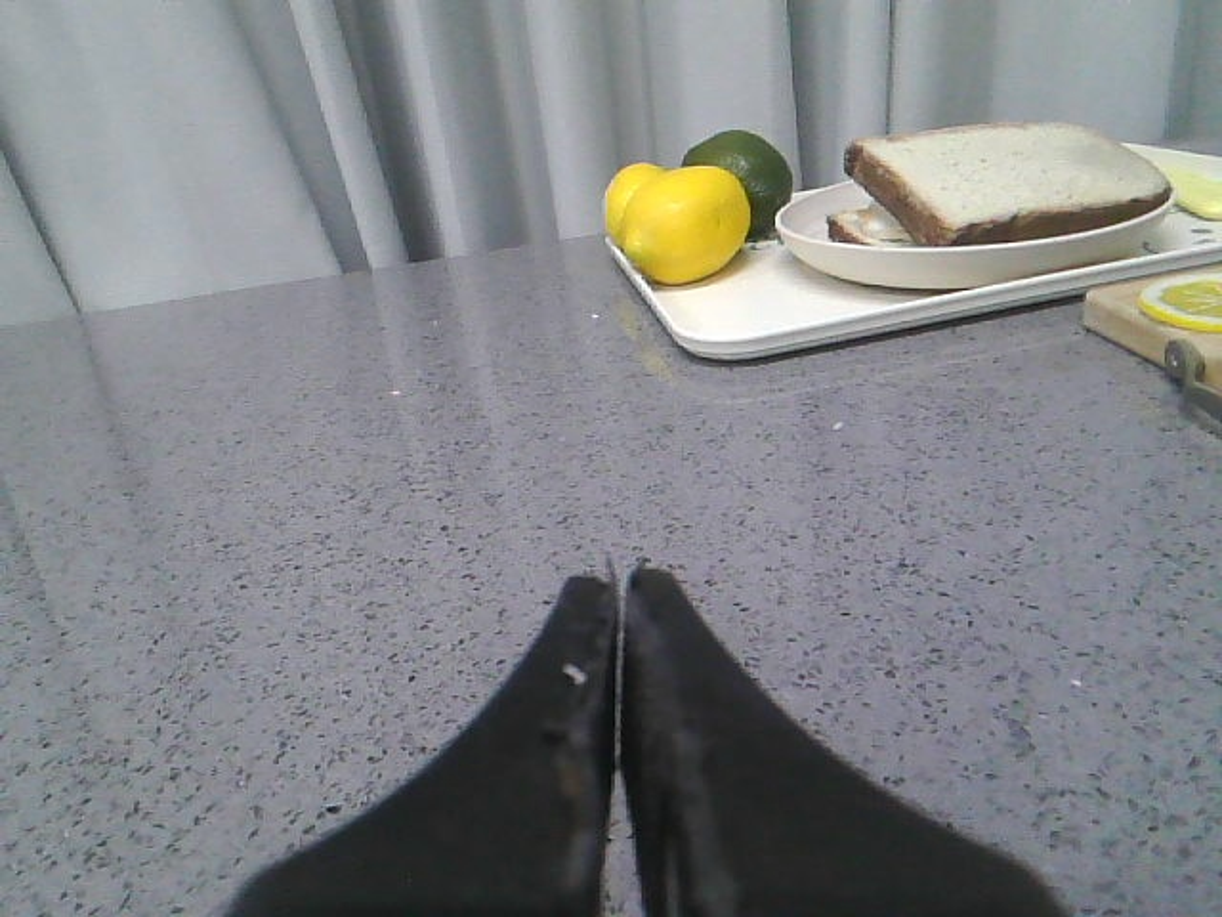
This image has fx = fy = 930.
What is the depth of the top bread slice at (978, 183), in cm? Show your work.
True span ≈ 14.1 cm
Edge pixels: (867, 192), (1157, 171)
Apparent span = √((1157 - 867)² + (192 - 171)²) = 291 px
Distance = focal length · true span / apparent span = 930 · 14.1 / 291 = 45.1 cm
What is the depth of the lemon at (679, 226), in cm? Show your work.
True span ≈ 7.8 cm
Edge pixels: (626, 253), (746, 193)
Apparent span = √((746 - 626)² + (253 - 193)²) = 134 px
Distance = focal length · true span / apparent span = 930 · 7.8 / 134 = 54.1 cm
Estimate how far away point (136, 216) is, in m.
0.666
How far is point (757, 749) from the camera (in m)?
0.075
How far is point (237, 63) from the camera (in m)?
0.634
